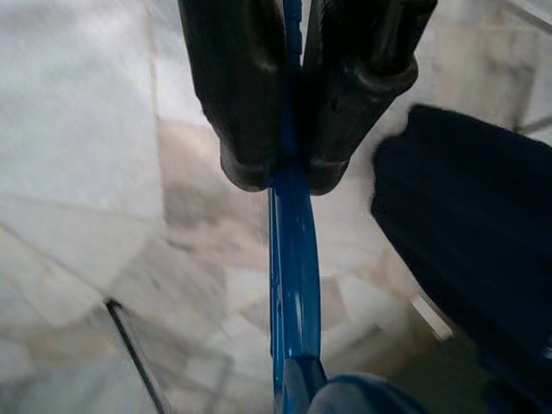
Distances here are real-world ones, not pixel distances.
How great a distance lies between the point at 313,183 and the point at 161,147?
0.68m

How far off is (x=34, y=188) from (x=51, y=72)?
0.23 m

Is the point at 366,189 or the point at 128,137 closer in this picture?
the point at 128,137

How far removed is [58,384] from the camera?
892 mm

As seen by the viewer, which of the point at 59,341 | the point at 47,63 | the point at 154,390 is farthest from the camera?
the point at 59,341

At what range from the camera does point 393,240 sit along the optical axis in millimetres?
805

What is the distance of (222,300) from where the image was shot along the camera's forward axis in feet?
2.98

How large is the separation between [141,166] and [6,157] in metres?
0.24

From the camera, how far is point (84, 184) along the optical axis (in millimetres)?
702

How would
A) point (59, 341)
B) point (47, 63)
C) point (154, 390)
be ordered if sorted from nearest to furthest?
point (47, 63) < point (154, 390) < point (59, 341)

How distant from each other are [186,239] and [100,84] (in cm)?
37.0

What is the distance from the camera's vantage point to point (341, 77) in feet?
0.19

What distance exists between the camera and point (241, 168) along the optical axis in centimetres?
8.4

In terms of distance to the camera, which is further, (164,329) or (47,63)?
(164,329)

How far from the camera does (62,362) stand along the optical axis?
2.864ft

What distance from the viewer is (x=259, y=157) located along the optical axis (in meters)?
0.08

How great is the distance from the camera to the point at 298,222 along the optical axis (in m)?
0.08

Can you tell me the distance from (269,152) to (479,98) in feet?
3.24

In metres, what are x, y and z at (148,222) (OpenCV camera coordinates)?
(-0.288, 0.025, 0.772)

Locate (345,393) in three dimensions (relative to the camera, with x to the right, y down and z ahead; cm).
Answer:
(1.3, 3.4, 6.2)

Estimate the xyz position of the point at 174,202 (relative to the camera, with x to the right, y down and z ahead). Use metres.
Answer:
(-0.228, -0.019, 0.767)

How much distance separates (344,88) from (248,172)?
0.03m
